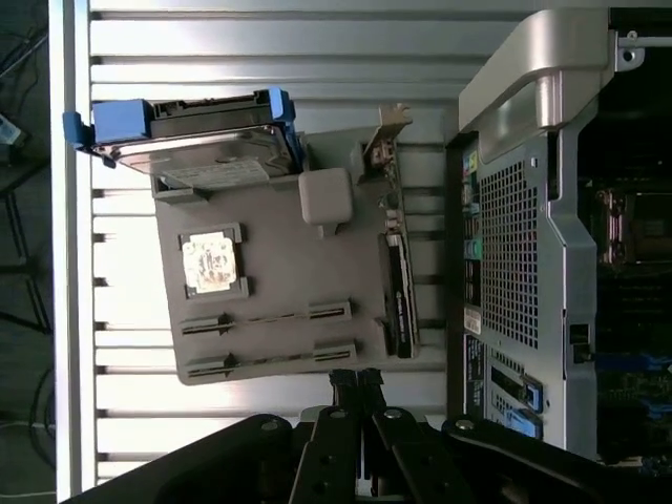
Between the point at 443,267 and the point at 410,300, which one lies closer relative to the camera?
the point at 410,300

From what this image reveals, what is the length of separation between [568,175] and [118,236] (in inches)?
14.08

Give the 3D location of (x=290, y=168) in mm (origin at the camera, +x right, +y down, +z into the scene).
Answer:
(-34, -67, 315)

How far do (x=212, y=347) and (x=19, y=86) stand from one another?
50.77 inches

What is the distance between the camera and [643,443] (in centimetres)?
35.6

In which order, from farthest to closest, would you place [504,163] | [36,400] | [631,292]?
[36,400], [631,292], [504,163]

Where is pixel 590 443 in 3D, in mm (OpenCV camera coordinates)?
(128, 94, 205)

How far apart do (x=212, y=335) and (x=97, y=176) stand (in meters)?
0.180

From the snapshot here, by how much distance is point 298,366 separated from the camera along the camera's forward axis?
0.365m

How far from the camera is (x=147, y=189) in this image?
1.215 feet

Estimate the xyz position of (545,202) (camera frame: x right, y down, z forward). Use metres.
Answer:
(0.113, -0.030, 0.221)

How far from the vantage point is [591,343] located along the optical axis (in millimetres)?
206

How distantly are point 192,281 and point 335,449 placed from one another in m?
0.289

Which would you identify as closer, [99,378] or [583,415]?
[583,415]

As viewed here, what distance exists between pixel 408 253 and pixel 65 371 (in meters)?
0.325

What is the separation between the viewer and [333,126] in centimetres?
37.0

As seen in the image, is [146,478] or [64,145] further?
[64,145]

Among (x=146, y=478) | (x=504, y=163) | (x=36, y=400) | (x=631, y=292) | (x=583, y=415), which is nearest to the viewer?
(x=146, y=478)

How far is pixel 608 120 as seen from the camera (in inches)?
13.83

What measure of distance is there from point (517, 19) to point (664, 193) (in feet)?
0.660

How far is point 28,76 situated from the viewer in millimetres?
1192

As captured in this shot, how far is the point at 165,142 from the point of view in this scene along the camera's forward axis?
219 mm

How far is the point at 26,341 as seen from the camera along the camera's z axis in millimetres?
1190
